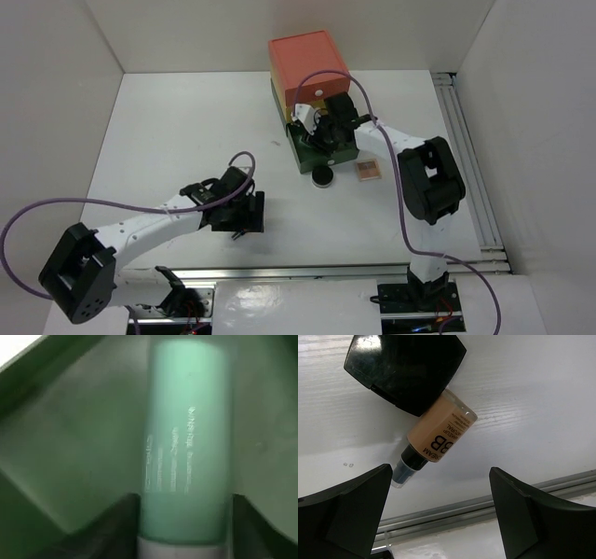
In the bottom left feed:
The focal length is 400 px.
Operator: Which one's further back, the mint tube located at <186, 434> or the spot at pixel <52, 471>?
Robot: The spot at pixel <52, 471>.
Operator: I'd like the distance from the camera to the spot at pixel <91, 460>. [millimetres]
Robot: 184 mm.
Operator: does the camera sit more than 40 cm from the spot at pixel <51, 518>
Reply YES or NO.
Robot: NO.
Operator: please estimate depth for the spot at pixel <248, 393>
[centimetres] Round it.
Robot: 18 cm.
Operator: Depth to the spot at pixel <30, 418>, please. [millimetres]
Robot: 179 mm.
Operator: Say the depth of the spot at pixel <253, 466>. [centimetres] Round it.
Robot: 19 cm.
